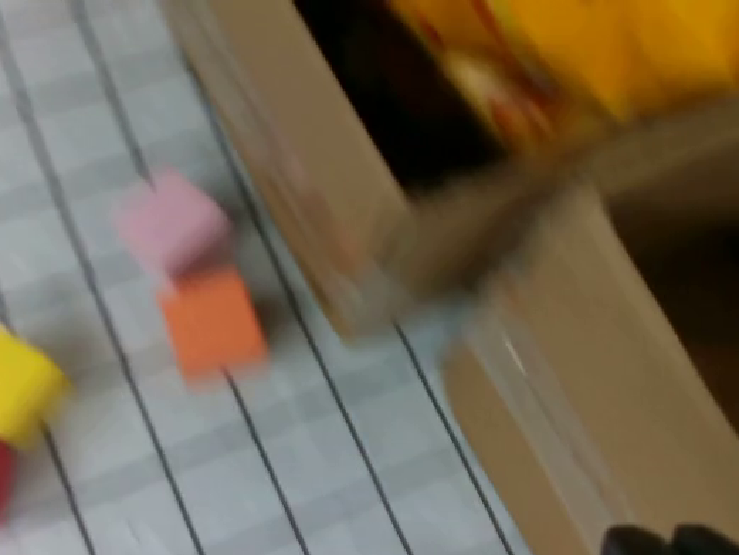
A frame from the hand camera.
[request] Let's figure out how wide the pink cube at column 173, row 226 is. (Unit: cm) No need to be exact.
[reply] 4 cm
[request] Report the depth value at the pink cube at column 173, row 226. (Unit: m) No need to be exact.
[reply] 0.36 m
